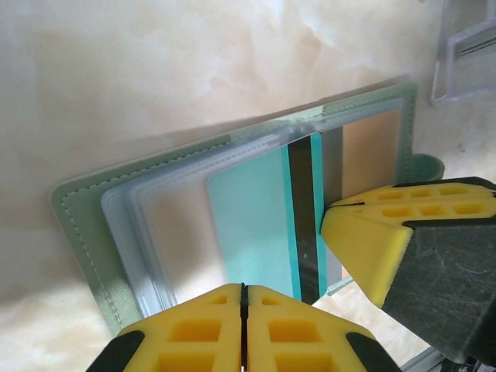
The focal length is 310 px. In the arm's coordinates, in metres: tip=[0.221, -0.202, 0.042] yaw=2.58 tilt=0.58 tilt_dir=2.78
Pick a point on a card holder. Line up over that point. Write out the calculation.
Card holder: pixel (86, 225)
Where the gripper would land: (204, 255)
Gap right in the image ≈ -0.038 m
Gap up in the image ≈ 0.022 m
Image right, in the arm's axes = (cos(yaw), sin(yaw)) = (cos(2.58), sin(2.58)) = (-0.846, 0.533)
Image up, in the arm's axes = (-sin(yaw), cos(yaw)) = (-0.533, -0.846)
Move = gap right × image right + gap up × image up = -0.038 × (-0.846, 0.533) + 0.022 × (-0.533, -0.846) = (0.020, -0.039) m
Goal = tip + move = (0.221, -0.202) + (0.020, -0.039) = (0.241, -0.241) m
Length of the move = √(0.020² + (-0.039)²) = 0.044 m
Already lined up (within 0.02 m)? 0.044 ≥ 0.02, so no
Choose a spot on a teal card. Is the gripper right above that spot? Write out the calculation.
Teal card: pixel (252, 225)
Where the gripper would land: (204, 255)
Gap right in the image ≈ 0.021 m
Gap up in the image ≈ 0.007 m
Image right, in the arm's axes = (cos(yaw), sin(yaw)) = (cos(2.58), sin(2.58)) = (-0.846, 0.533)
Image up, in the arm's axes = (-sin(yaw), cos(yaw)) = (-0.533, -0.846)
Move = gap right × image right + gap up × image up = 0.021 × (-0.846, 0.533) + 0.007 × (-0.533, -0.846) = (-0.021, 0.005) m
Goal = tip + move = (0.221, -0.202) + (-0.021, 0.005) = (0.200, -0.197) m
Length of the move = √((-0.021)² + 0.005²) = 0.022 m
Lined up (within 0.02 m)? 0.022 ≥ 0.02, so no
